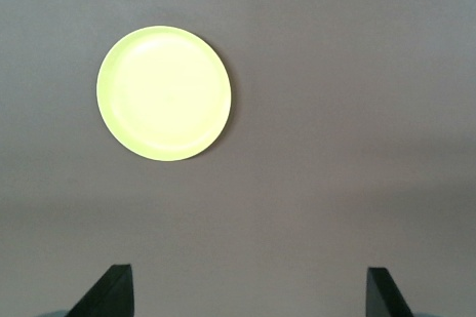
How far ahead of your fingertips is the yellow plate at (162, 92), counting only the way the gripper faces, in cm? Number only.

40.3

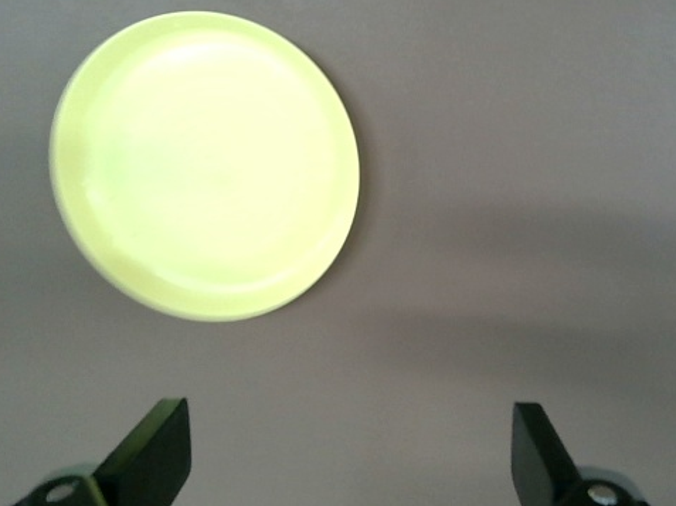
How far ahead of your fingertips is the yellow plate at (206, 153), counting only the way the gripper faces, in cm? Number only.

18.6

